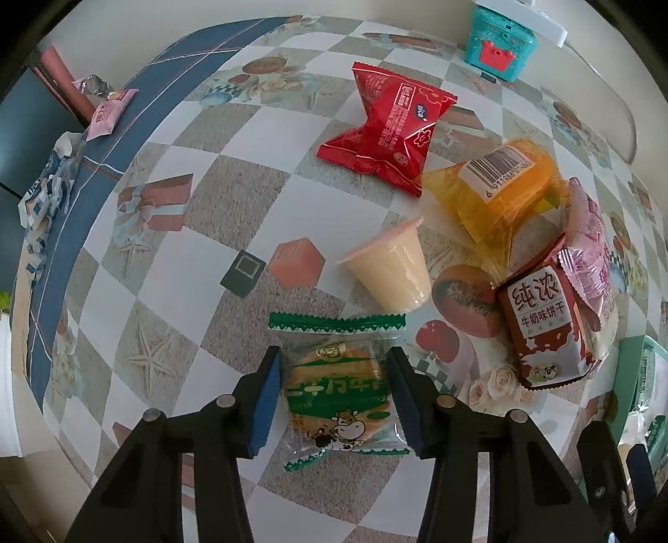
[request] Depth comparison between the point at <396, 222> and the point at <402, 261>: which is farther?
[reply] the point at <396, 222>
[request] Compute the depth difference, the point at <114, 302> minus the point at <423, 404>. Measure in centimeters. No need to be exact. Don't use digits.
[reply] seven centimetres
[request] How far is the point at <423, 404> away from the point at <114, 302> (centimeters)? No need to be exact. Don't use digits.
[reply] twenty-one centimetres
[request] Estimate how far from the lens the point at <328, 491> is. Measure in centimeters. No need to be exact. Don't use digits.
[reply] eleven centimetres
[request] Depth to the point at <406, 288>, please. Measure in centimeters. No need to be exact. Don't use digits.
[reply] eleven centimetres
